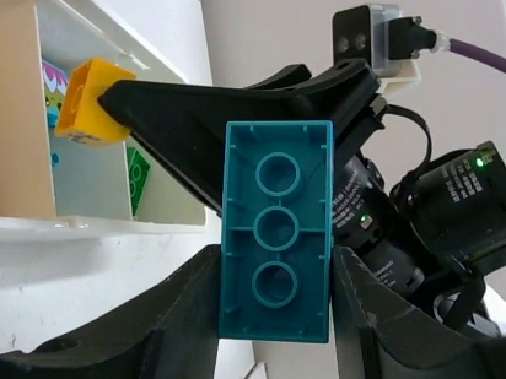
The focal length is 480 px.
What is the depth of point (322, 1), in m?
0.883
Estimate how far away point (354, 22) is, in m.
0.284
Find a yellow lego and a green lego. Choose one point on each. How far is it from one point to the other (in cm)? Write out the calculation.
Yellow lego: at (84, 122), depth: about 19.1 cm
Green lego: at (138, 166), depth: about 40.7 cm
Offset in the image plane: about 5.3 cm
Depth offset = 40.7 - 19.1 = 21.6 cm
Straight-line distance = sqrt(offset in the image plane^2 + depth offset^2) = sqrt(5.3^2 + 21.6^2) = 22.2 cm
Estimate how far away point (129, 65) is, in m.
0.369
